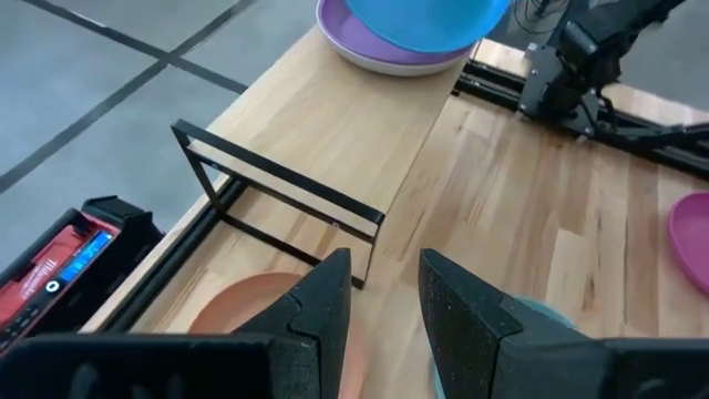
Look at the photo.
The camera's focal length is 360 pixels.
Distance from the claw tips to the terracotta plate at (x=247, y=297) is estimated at 33.6 cm.
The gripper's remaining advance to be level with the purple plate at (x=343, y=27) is 39.1 cm.
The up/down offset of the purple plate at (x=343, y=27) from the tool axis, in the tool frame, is 10.8 cm up.
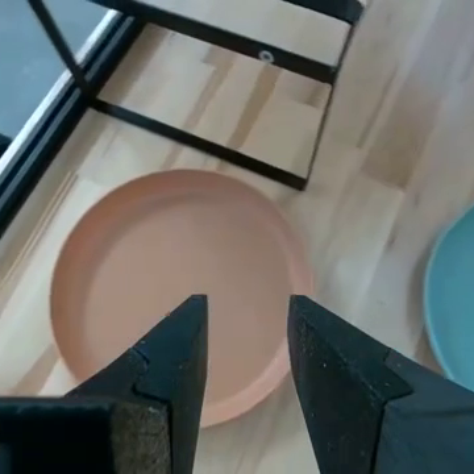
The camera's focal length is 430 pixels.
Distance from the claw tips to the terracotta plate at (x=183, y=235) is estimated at 22.6 cm.
